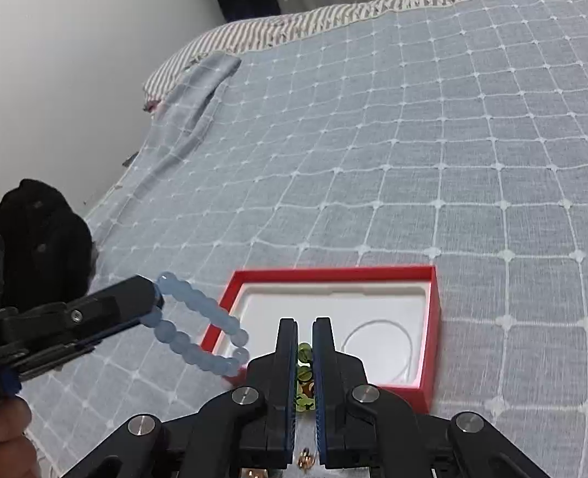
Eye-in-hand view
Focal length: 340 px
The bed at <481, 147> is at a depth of 38.3cm.
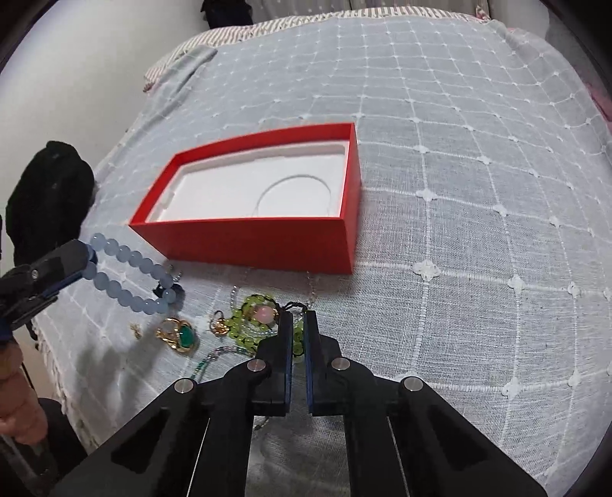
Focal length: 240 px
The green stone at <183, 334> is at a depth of 14.2cm.
